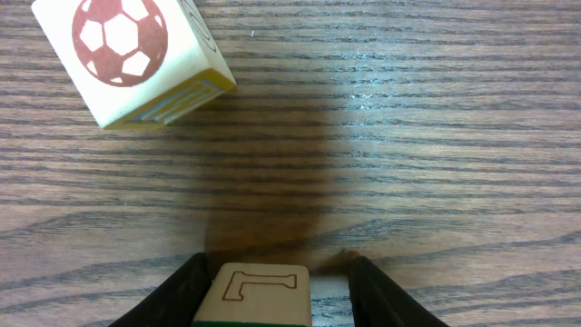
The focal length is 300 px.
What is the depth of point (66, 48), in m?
0.064
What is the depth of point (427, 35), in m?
0.089
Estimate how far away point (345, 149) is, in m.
0.094
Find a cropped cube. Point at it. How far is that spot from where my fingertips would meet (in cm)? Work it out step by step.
Where the fingertips would meet: at (287, 270), depth ≈ 9.5 cm
Cropped cube: at (259, 293), depth ≈ 8.0 cm
Forward = object depth - fingertip depth = 8.0 - 9.5 = -1.5 cm
Right of the fingertips ≈ -0.8 cm
Down from the fingertips ≈ 0.1 cm
Distance = sqrt(forward^2 + right^2 + down^2) = sqrt((-1.5)^2 + (-0.8)^2 + 0.1^2) = 1.7 cm
